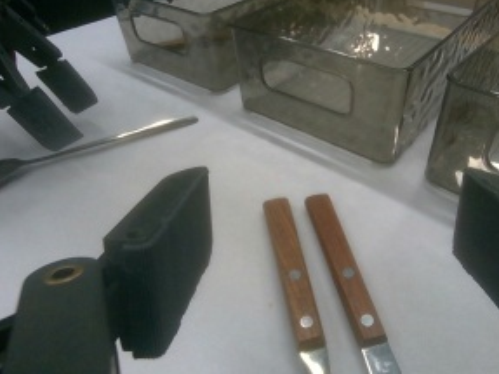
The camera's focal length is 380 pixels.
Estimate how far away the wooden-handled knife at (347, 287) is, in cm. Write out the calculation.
Physical size ~ 1.4 cm
Edge pixels: (337, 291), (363, 281)
Size in pixels = sqrt((363 - 337)**2 + (291 - 281)**2) = 28 px
Distance from the camera = focal length * physical size / size in pixels = 380 * 1.4 / 28 = 19.0 cm
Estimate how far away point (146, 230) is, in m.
0.069
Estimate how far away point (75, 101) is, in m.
0.314
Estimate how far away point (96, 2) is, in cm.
62.8
